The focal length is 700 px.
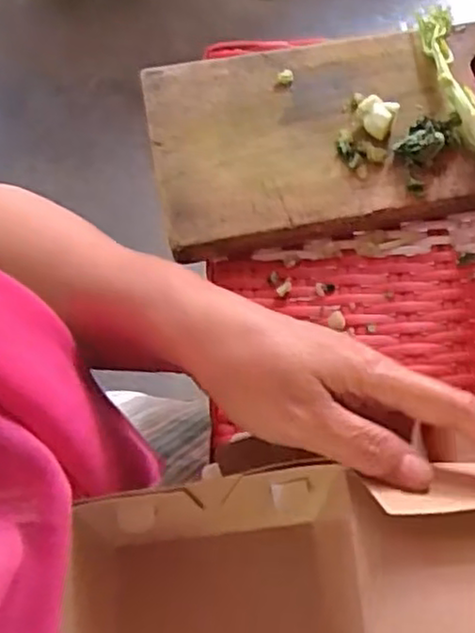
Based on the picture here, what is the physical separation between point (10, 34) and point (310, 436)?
1.696m

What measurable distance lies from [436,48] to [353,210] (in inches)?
5.41

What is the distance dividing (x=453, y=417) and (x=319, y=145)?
0.694 feet

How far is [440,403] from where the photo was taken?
0.956 feet

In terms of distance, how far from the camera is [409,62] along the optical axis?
18.02 inches

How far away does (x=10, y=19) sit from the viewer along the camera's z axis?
5.503 ft

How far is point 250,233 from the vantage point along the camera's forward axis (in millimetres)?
413

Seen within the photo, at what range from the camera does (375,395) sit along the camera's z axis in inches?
11.66

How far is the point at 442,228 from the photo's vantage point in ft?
1.400

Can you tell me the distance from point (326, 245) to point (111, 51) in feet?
4.749

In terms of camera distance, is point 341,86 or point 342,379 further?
point 341,86

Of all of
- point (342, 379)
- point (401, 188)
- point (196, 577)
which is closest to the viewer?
point (342, 379)

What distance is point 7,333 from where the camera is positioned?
286 mm

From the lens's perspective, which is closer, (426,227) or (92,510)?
(92,510)

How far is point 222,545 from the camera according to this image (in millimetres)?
328

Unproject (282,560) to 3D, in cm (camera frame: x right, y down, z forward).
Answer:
(2.1, 10.4, 32.4)

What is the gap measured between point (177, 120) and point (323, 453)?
24.5 cm

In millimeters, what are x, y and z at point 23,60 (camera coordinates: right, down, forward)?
(-535, -644, 1738)

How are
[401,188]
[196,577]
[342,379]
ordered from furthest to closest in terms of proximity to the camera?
[401,188] > [196,577] > [342,379]

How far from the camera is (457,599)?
11.12 inches

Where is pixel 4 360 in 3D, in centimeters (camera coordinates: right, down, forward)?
(-8.7, 1.5, 27.9)

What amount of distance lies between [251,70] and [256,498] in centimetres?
28.4

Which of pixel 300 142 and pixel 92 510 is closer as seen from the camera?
pixel 92 510
